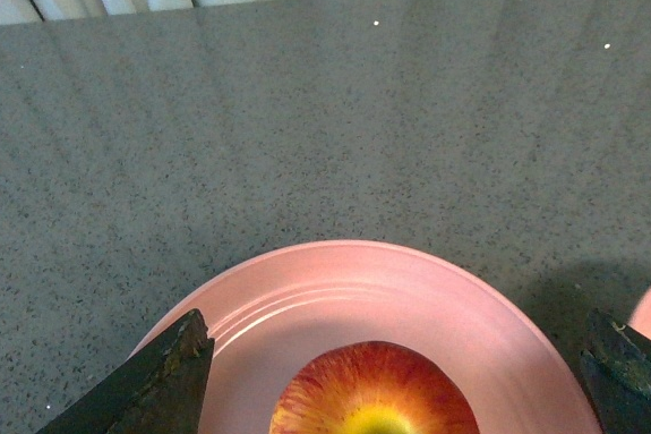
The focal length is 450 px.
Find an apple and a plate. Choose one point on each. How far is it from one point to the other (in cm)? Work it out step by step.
Apple: pixel (370, 415), depth ≈ 13.6 cm
Plate: pixel (299, 301), depth ≈ 22.2 cm
Gap in the image plane ≈ 3.6 cm
Depth gap = 22.2 - 13.6 = 8.6 cm
Total distance = sqrt(gap in the image plane^2 + depth gap^2) = sqrt(3.6^2 + 8.6^2) = 9.3 cm
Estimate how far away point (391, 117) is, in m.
0.334
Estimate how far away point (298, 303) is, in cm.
22.2
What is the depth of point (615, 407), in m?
0.088
